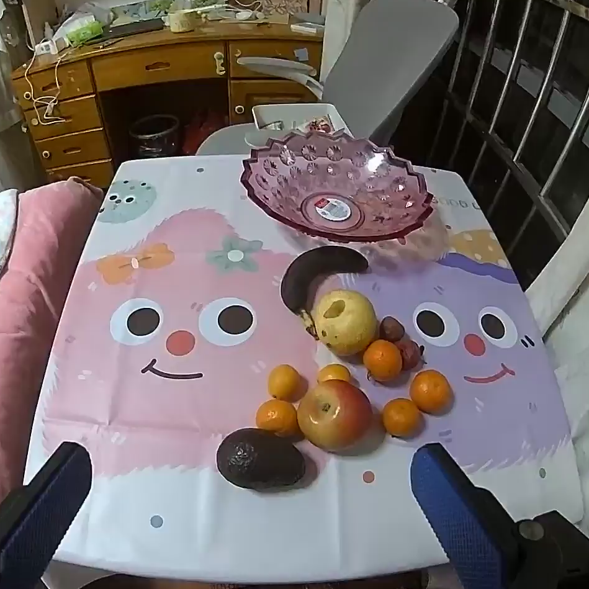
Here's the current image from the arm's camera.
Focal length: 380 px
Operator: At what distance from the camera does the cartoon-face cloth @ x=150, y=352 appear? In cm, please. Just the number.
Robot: 43.1
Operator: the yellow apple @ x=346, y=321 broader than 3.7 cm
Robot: yes
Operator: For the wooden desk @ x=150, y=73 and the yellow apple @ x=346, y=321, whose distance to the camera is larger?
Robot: wooden desk
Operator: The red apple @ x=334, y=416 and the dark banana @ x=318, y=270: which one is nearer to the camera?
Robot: red apple
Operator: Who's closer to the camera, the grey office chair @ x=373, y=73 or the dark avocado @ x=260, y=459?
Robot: dark avocado
